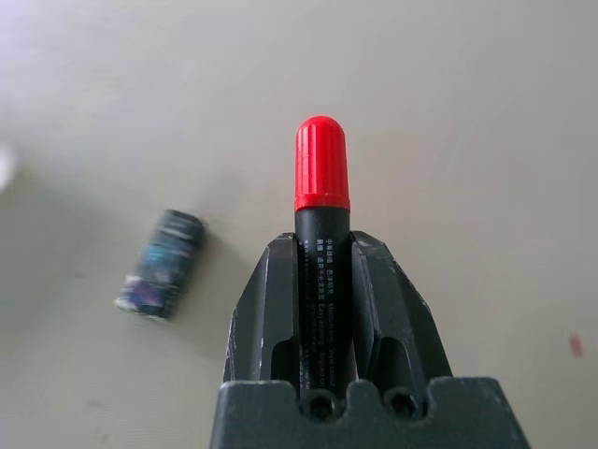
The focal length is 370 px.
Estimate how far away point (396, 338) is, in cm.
7.6
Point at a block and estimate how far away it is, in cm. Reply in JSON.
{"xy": [160, 265], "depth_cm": 13.9}
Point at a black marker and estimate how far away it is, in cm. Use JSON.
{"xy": [322, 215], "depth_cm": 11.0}
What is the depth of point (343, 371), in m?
0.099
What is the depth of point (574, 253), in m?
0.152
